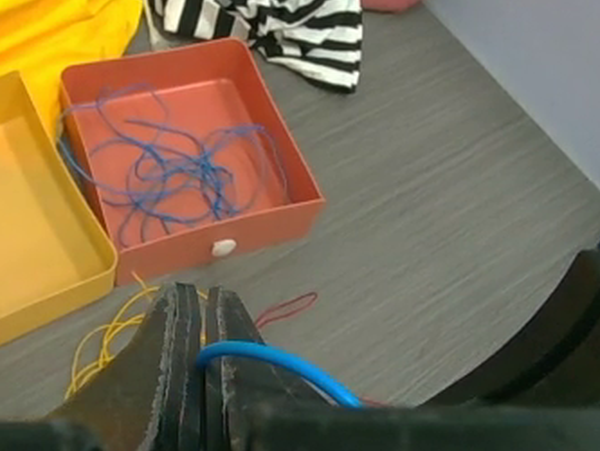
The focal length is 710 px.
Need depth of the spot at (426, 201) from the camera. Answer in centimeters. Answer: 71.6 cm.
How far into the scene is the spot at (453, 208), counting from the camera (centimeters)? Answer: 72.1 cm.
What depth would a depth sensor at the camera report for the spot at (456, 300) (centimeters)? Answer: 67.0 cm.
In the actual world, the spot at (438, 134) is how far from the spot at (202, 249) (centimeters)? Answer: 30.8 cm.
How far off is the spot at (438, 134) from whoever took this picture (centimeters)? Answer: 76.3 cm.
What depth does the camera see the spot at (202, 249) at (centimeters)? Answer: 59.0 cm.
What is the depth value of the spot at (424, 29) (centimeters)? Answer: 83.7 cm.
